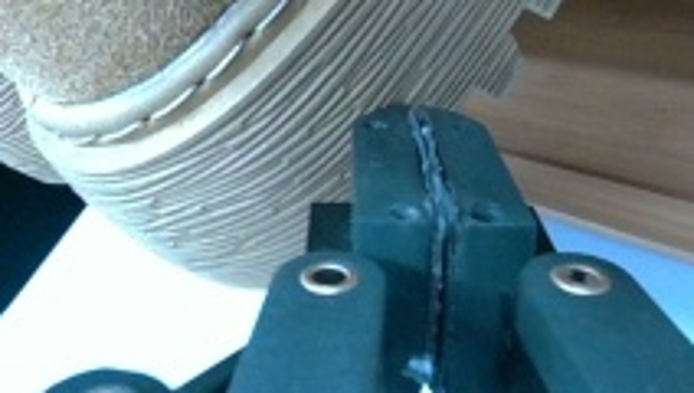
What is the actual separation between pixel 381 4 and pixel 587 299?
0.052 m

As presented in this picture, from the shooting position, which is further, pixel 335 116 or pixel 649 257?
pixel 649 257

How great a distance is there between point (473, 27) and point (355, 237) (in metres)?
0.054

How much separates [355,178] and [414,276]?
0.014 metres

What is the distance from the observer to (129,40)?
0.292 ft

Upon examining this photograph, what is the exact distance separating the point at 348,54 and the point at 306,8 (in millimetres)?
11

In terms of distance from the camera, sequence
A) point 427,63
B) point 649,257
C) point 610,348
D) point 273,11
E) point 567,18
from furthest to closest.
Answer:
point 567,18 → point 649,257 → point 427,63 → point 273,11 → point 610,348

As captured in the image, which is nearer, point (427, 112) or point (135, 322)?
point (427, 112)

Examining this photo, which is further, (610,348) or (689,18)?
(689,18)

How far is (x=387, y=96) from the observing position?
0.114 metres

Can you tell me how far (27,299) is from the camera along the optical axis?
20.14 inches

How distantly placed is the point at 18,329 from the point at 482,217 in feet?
1.603

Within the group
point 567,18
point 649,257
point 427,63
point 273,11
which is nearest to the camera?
point 273,11

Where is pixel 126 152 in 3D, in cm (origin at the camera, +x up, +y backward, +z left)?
(0.6, -9.7, 3.0)

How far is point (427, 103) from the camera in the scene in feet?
0.403

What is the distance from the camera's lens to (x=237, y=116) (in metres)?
0.096

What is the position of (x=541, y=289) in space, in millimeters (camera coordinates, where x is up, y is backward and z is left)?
(-9, -70, -19)

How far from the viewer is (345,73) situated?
0.341 ft

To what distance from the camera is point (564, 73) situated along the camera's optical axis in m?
0.340

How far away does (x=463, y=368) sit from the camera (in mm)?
83

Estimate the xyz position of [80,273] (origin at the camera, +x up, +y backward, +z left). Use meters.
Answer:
(-0.051, -0.494, 0.182)

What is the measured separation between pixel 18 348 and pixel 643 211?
40.2 centimetres

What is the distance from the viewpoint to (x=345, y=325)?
65 mm
